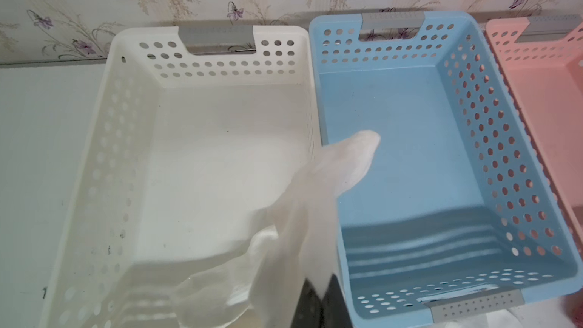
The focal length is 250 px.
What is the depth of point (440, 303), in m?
0.204
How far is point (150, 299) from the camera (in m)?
0.255
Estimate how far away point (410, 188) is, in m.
0.317
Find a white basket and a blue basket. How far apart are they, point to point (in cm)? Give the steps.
White basket: at (204, 134), depth ≈ 32.2 cm
Blue basket: at (456, 243), depth ≈ 29.8 cm
Offset across the image ≈ 32.9 cm
Depth offset = 32.2 - 29.8 = 2.4 cm
Total distance = √(offset across the image² + depth offset²) = √(32.9² + 2.4²) = 33.0 cm
